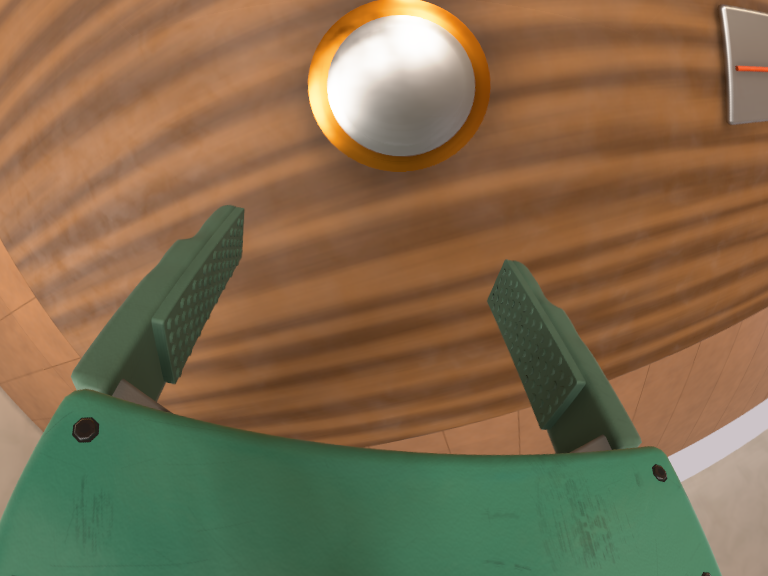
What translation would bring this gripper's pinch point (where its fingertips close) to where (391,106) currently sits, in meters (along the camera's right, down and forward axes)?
(0.008, -0.096, 0.059)

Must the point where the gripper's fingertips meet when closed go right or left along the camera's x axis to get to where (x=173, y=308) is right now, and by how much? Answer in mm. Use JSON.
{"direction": "left", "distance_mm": 46}

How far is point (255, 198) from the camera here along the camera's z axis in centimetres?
29.2

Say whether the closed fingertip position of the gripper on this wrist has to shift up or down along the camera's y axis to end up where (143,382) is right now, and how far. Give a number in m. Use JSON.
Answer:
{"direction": "down", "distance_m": 0.034}

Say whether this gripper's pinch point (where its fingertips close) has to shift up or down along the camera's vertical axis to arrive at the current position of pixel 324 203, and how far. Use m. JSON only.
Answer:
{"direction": "up", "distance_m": 0.057}

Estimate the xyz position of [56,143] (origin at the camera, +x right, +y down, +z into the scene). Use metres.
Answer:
(-0.314, -0.138, 0.240)

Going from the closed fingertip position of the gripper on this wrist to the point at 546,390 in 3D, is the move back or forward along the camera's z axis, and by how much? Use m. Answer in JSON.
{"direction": "back", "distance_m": 0.043}

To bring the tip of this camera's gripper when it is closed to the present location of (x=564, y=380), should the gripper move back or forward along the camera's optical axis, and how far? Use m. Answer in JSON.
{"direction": "back", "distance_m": 0.049}

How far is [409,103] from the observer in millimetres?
204

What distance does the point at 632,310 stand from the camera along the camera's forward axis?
1.237ft

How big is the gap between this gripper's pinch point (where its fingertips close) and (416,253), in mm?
185

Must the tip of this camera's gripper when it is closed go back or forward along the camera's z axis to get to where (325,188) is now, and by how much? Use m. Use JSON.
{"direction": "forward", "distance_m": 0.145}

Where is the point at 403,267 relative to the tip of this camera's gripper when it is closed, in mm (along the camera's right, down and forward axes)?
(21, -6, 188)

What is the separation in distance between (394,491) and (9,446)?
333.9cm

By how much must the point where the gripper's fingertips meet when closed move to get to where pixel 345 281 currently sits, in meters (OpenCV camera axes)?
(-0.032, 0.006, 0.194)

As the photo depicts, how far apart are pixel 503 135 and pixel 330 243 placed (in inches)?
6.73

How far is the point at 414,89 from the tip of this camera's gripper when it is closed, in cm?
12.1

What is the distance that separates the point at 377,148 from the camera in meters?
0.221

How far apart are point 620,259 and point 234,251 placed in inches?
14.53

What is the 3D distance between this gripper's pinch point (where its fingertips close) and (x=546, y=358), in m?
0.075
